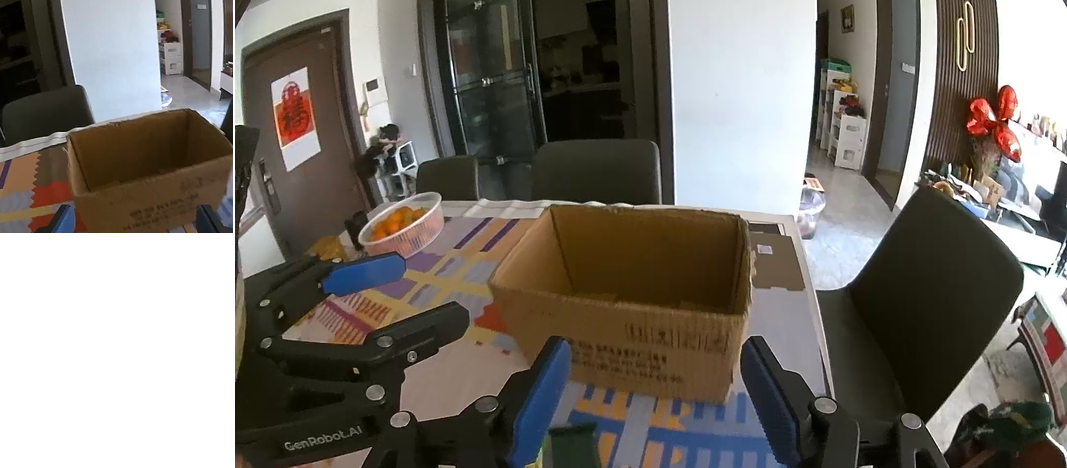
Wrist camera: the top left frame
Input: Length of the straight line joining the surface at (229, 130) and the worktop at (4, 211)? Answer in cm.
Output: roughly 86 cm
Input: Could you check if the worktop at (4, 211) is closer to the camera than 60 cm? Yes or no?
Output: yes
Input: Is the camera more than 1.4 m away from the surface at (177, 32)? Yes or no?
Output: yes
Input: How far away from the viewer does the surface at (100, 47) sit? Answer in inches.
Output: roughly 52 in
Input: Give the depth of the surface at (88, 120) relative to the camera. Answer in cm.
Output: roughly 79 cm
